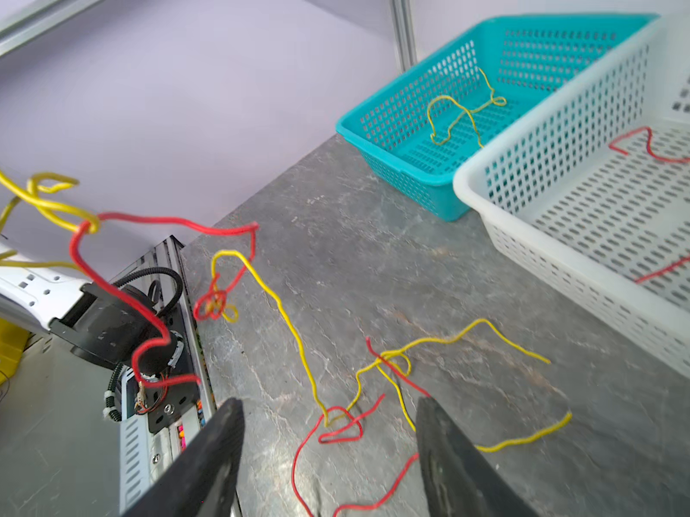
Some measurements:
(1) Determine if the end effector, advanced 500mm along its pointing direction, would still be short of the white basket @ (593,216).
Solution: no
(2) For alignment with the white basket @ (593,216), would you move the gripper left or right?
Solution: right
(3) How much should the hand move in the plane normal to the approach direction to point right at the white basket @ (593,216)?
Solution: right: 300mm; down: 29mm
